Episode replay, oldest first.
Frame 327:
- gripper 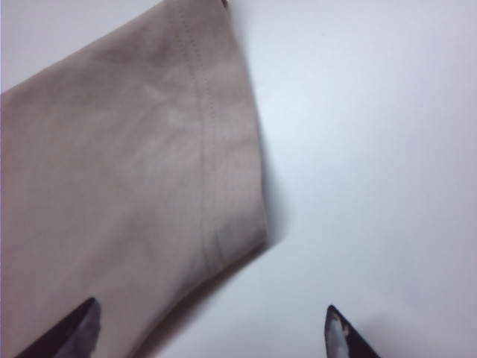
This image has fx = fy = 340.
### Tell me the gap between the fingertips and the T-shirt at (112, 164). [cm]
11.2 cm

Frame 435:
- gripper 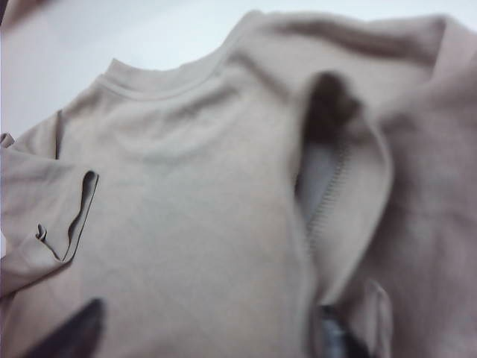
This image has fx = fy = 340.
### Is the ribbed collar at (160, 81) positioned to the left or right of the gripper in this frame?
Left

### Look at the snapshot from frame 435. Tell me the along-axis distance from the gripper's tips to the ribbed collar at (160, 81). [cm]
23.0 cm

